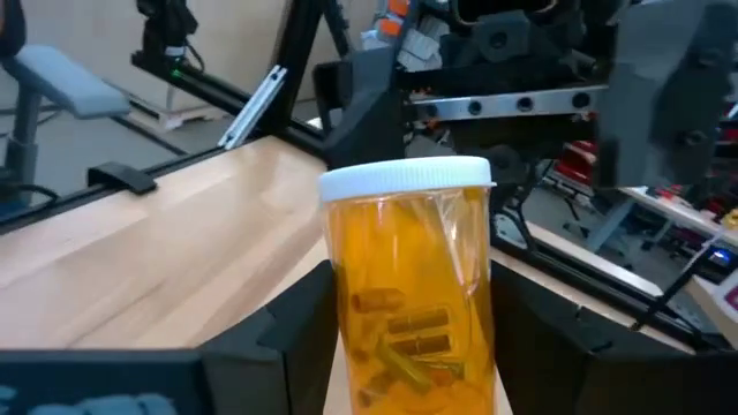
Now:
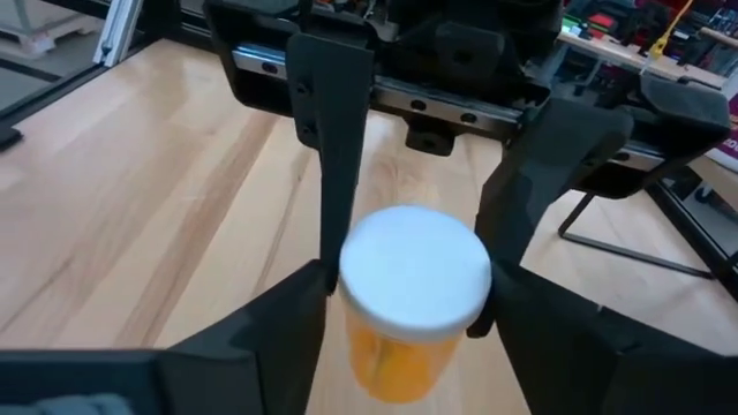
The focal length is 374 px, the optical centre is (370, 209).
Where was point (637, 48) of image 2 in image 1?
[711, 215]
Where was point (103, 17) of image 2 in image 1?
[231, 111]
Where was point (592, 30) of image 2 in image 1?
[660, 190]
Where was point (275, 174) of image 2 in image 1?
hidden
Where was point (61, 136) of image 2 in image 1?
[181, 192]
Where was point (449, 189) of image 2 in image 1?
hidden
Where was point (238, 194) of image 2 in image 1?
[297, 265]
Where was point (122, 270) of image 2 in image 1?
[195, 302]
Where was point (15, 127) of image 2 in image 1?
[155, 180]
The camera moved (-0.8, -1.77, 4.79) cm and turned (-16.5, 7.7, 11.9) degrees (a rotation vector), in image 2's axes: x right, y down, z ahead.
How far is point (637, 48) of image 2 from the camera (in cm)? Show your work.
Same point in image 1: (711, 215)
Lens distortion: small
With the camera's turn undone = (711, 215) rotated by (16.5, -7.7, -11.9) degrees = (629, 47)
Parallax in x = 629 - 637 = -8 px, too small to triangulate
Depth by eye ~ 226.2 cm
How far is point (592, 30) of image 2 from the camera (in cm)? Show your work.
Same point in image 1: (660, 190)
Lens distortion: small
With the camera's turn undone = (660, 190) rotated by (16.5, -7.7, -11.9) degrees = (585, 29)
Parallax in x = 585 - 592 = -7 px, too small to triangulate
Depth by eye ~ 214.8 cm
